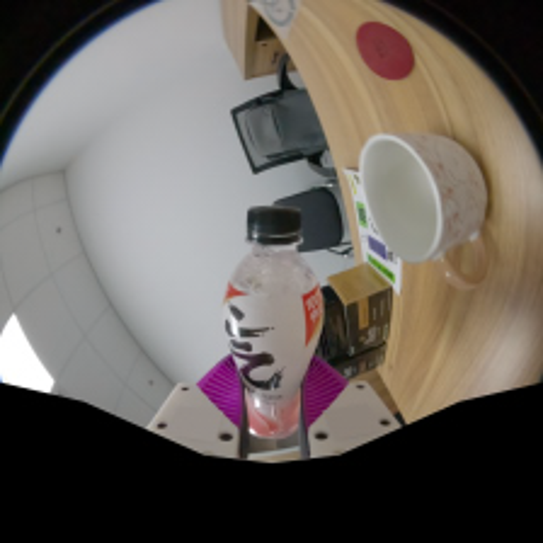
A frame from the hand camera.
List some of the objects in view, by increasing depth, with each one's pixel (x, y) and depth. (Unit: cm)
black cardboard box: [364, 294]; 33.0 cm
white printed paper: [376, 255]; 35.3 cm
black cardboard box: [350, 367]; 42.0 cm
black office chair: [282, 127]; 80.0 cm
black office chair: [321, 216]; 121.4 cm

